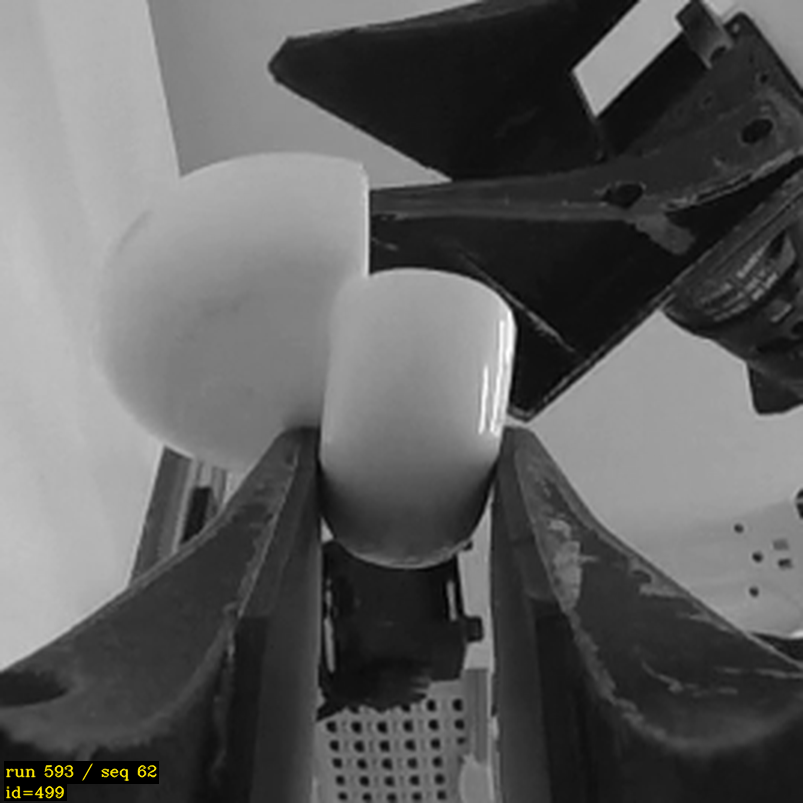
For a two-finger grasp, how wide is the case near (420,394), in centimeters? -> around 2.0 cm
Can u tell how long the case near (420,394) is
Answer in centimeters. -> around 3.5 cm
